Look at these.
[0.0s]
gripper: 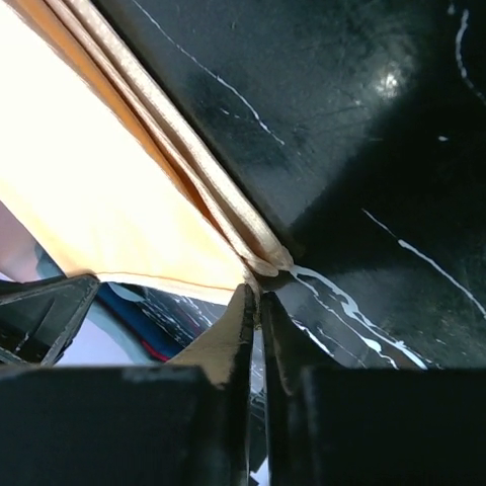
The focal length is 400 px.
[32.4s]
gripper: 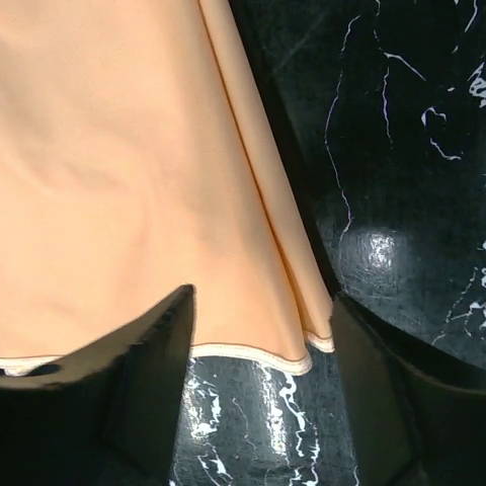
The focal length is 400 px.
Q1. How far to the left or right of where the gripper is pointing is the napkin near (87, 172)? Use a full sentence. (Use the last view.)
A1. The arm's lateral step to align the jaws with the napkin near (87, 172) is 8.2 cm left.

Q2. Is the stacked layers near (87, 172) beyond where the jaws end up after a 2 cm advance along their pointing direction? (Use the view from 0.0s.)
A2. Yes.

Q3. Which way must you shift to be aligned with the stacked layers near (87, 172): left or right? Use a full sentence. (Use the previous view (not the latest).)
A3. Measured against the claw, the stacked layers near (87, 172) lies left.

